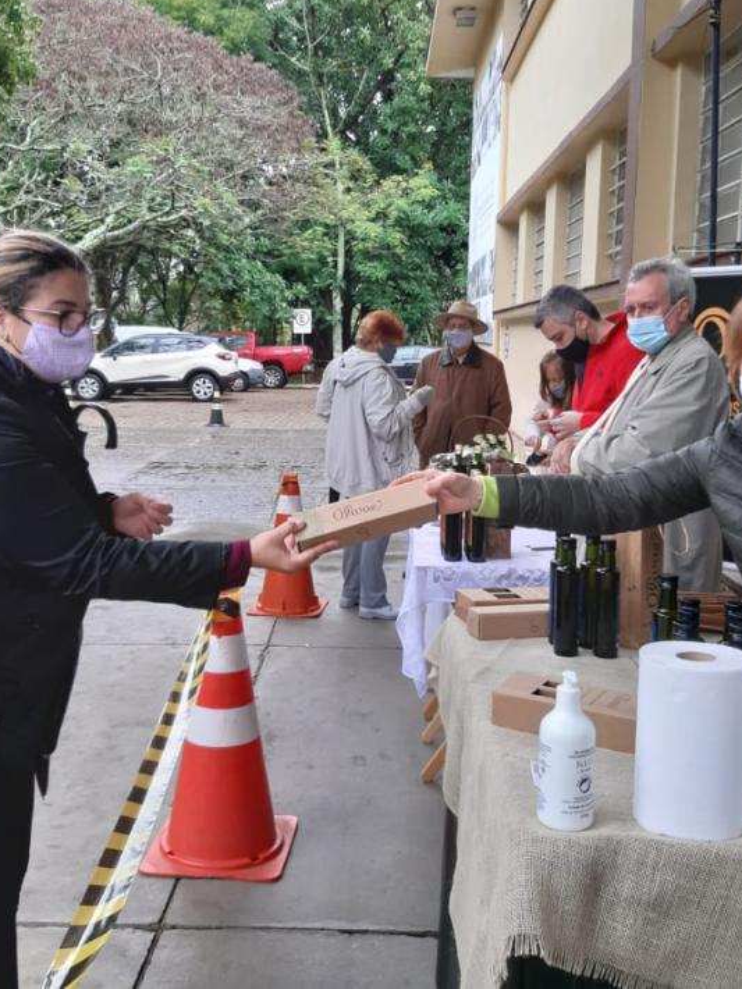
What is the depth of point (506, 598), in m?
3.12
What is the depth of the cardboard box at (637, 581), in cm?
284.4
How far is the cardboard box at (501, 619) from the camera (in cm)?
290.4
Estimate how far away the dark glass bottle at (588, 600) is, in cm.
278.7
